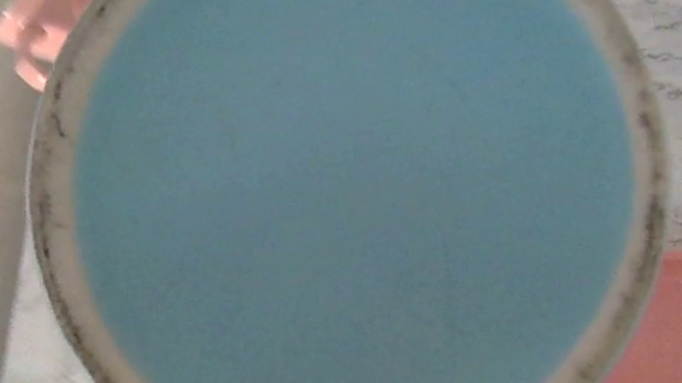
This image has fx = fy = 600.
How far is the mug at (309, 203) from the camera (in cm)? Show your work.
Real span ≈ 5.8 cm
Opposite edges: (29, 203), (664, 203)
Span in the image = 664 - 29 = 635 px
Depth = focal length * real span / span in the image = 600 * 5.8 / 635 = 5.5 cm
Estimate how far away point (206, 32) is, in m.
0.06
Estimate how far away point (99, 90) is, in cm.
5.6
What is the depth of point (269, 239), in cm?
5.4
